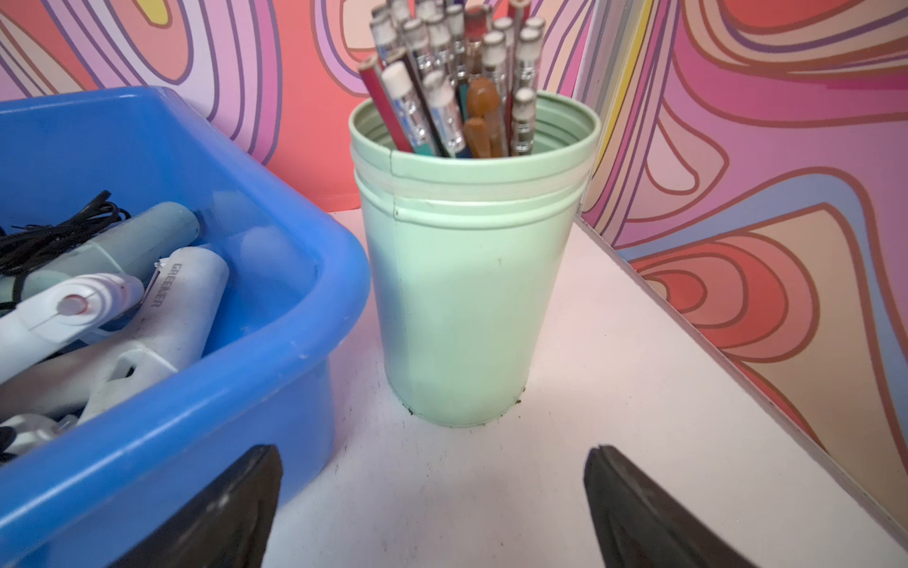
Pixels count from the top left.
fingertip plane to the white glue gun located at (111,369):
2.9 in
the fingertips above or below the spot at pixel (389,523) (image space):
Above
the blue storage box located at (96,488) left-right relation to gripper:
Left
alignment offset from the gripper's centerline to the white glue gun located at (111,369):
Left by 7.3 in, then down by 1.3 in
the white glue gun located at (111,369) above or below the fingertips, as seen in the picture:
Above
